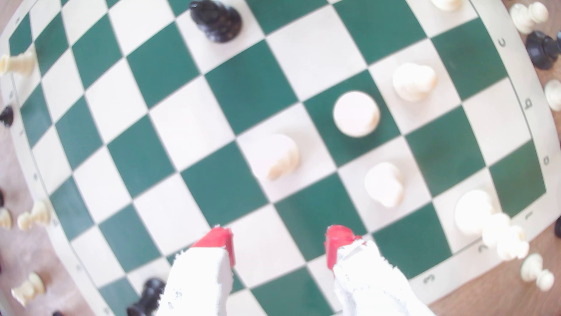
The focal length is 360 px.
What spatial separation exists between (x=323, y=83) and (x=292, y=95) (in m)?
0.02

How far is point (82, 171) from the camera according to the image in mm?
192

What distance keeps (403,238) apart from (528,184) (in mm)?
85

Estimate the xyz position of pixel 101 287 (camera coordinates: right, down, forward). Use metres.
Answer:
(-0.135, 0.086, 0.204)

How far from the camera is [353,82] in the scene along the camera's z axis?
0.558 feet

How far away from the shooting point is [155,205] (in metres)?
0.19

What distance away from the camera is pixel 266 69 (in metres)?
0.17

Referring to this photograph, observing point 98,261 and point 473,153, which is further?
point 98,261

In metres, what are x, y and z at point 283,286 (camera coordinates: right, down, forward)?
(-0.006, 0.066, 0.189)

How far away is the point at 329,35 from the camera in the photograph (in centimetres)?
16.8

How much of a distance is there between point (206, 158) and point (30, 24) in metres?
0.20

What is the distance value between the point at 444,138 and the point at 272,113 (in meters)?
0.09

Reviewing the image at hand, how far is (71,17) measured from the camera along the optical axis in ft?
0.58

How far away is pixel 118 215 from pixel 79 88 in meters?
0.09

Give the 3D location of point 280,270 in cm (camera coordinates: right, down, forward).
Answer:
(-0.8, 5.7, 18.8)

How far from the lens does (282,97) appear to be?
174mm

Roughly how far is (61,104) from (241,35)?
13.1 centimetres

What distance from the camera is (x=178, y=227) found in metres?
0.19

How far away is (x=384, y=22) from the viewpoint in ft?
0.54
